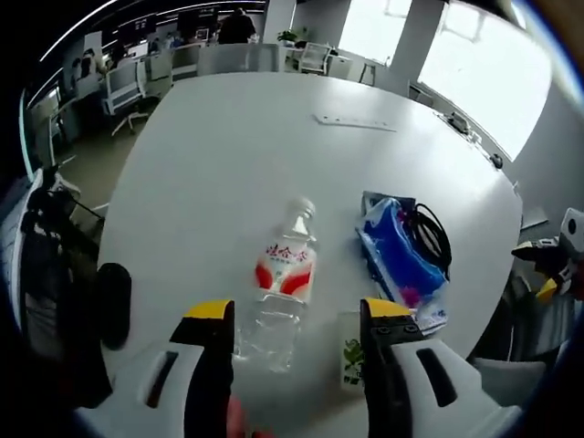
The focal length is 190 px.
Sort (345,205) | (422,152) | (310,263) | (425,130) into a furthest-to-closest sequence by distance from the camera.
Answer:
(425,130) → (422,152) → (345,205) → (310,263)

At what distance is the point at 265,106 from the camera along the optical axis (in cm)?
44.2

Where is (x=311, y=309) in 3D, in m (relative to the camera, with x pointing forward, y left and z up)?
(0.181, -0.014, -0.094)

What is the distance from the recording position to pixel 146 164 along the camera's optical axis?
26.0 centimetres

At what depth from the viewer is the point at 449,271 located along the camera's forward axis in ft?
0.70

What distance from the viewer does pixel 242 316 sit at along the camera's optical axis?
6.52 inches

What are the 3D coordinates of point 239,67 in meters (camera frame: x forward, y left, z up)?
(0.712, 0.292, 0.745)

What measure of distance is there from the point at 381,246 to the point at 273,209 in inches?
5.64

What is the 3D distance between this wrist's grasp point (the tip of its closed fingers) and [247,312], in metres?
0.08

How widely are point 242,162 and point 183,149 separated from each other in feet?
0.42

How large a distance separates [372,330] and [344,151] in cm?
35.6

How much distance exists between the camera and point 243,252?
20.6 centimetres

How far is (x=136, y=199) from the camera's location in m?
0.22

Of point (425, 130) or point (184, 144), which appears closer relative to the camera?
point (184, 144)

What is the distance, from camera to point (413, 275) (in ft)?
0.61

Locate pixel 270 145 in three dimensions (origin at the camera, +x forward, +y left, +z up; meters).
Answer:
(0.333, 0.051, 0.132)

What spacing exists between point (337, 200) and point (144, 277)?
0.28 metres

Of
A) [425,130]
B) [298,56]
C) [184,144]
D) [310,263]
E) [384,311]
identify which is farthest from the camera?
[298,56]

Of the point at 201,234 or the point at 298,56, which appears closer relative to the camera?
the point at 201,234

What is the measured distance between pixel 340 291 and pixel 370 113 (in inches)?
23.80

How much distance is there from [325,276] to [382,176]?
0.772ft

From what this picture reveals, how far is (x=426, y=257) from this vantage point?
21.1 cm

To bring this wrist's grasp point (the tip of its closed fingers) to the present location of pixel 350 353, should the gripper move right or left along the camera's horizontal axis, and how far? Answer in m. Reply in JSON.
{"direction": "right", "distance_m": 0.045}

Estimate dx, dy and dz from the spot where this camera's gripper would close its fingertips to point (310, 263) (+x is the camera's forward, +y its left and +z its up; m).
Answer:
(0.031, -0.013, 0.013)

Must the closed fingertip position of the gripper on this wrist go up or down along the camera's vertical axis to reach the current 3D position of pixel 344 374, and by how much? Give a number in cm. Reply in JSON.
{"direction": "down", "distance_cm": 8.0}

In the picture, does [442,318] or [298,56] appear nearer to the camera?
[442,318]

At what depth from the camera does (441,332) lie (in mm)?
174
